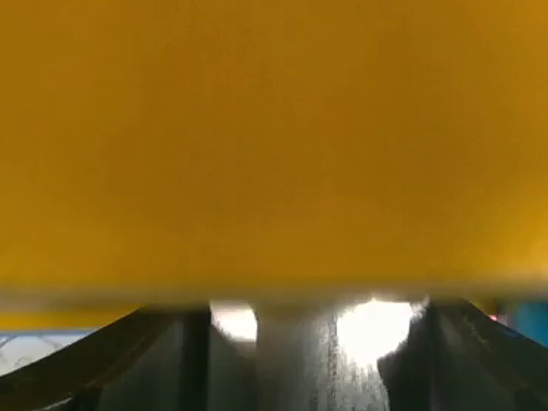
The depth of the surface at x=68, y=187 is 10.2 centimeters.
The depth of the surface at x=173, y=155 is 10.0 centimeters.
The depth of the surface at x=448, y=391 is 10.7 centimeters.
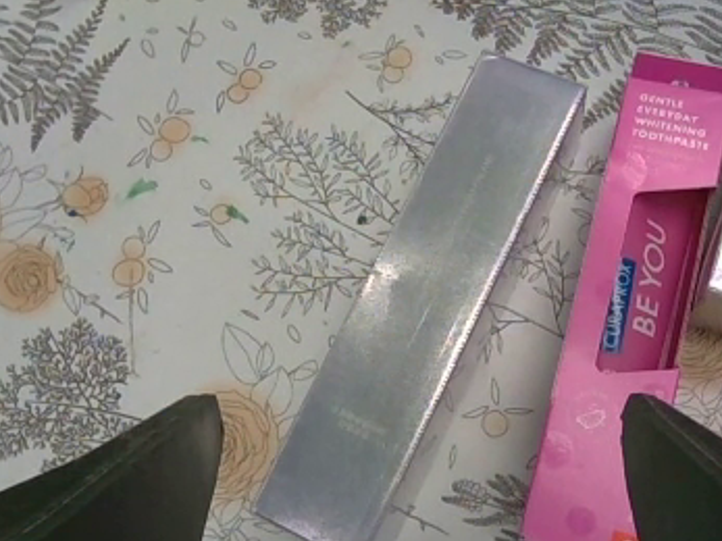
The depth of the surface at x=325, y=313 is 30.3 centimeters.
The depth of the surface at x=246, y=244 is 31.6 centimeters.
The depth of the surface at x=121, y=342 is 31.4 centimeters.
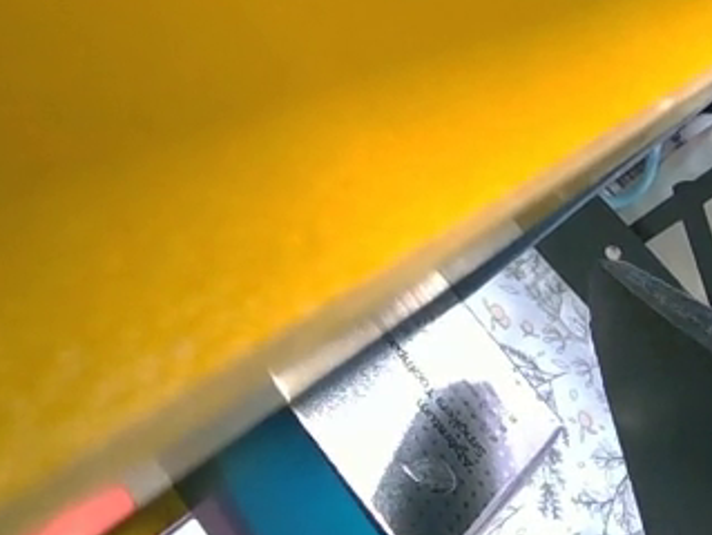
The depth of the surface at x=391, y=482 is 13.9 centimeters.
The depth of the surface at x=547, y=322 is 48.5 centimeters.
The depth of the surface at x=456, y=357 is 16.2 centimeters.
